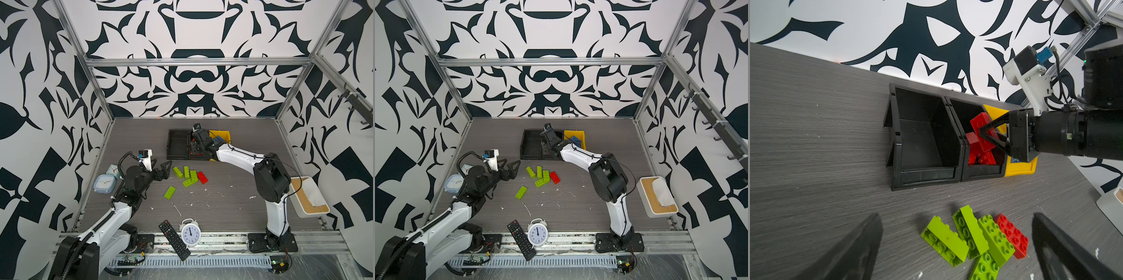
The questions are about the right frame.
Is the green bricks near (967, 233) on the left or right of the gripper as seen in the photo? I'm going with right.
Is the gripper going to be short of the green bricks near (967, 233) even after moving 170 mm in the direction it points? nope
